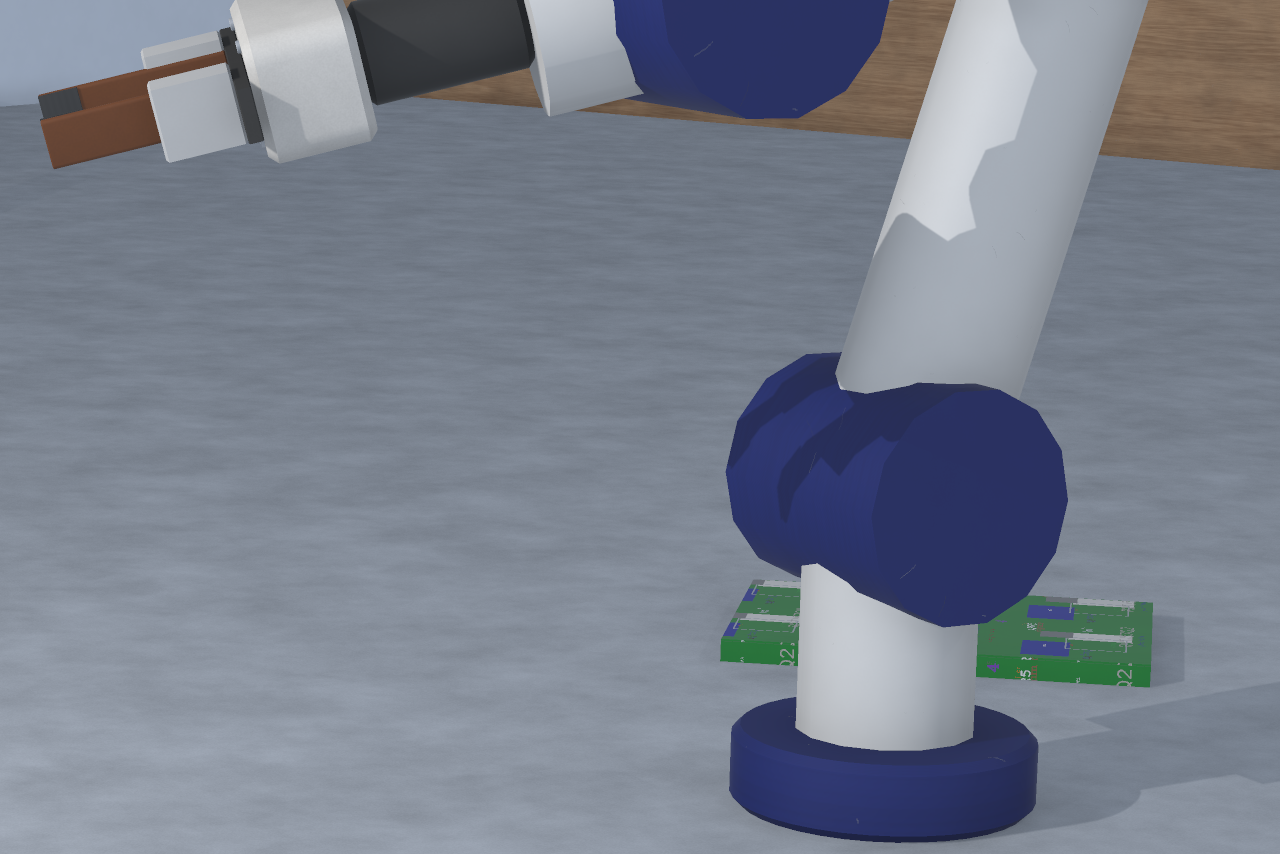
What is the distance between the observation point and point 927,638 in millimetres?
1642

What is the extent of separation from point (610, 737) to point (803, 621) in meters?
0.165

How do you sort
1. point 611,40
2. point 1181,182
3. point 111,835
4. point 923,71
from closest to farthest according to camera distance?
point 611,40, point 111,835, point 1181,182, point 923,71

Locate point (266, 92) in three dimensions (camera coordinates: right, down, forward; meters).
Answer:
(-0.141, -0.126, 1.398)

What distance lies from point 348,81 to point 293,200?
2631 millimetres

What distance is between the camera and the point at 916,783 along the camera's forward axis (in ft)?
5.321

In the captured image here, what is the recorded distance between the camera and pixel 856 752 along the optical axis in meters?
1.644

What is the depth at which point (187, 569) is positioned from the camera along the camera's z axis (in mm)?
2145

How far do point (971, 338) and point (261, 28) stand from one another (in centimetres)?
38.4

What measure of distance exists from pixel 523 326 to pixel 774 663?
1215 mm

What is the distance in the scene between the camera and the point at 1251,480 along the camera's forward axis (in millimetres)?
2525

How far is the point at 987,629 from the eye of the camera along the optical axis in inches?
78.62

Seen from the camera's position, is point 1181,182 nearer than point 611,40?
No

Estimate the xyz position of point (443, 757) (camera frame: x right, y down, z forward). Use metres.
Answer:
(-0.093, 0.156, 1.749)

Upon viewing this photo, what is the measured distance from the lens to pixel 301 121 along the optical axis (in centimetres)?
140.4

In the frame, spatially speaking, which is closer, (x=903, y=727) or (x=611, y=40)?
(x=611, y=40)

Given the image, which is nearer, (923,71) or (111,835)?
(111,835)

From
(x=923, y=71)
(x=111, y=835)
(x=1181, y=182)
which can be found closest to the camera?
(x=111, y=835)

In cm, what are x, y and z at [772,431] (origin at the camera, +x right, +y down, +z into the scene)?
(5.9, 0.2, 166.4)

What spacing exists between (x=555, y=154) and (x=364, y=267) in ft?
3.727

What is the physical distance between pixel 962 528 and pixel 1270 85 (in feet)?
10.305

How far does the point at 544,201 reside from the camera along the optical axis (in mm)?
4078

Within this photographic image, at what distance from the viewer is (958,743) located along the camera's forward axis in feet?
5.458
